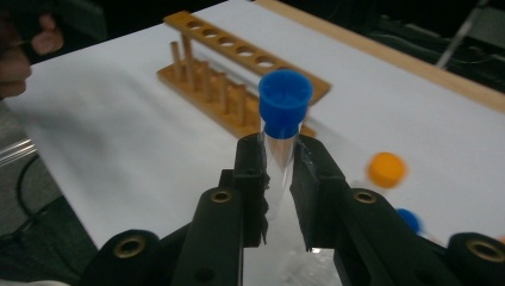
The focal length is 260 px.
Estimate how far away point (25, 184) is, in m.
1.003
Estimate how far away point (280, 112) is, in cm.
6.5
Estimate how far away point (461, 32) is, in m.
1.372
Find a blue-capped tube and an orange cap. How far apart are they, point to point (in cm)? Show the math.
Blue-capped tube: at (285, 86), depth ≈ 6.7 cm
Orange cap: at (388, 167), depth ≈ 15.4 cm
Offset in the image plane ≈ 7.9 cm
Depth offset = 15.4 - 6.7 = 8.7 cm
Straight-line distance = sqrt(offset in the image plane^2 + depth offset^2) = sqrt(7.9^2 + 8.7^2) = 11.8 cm
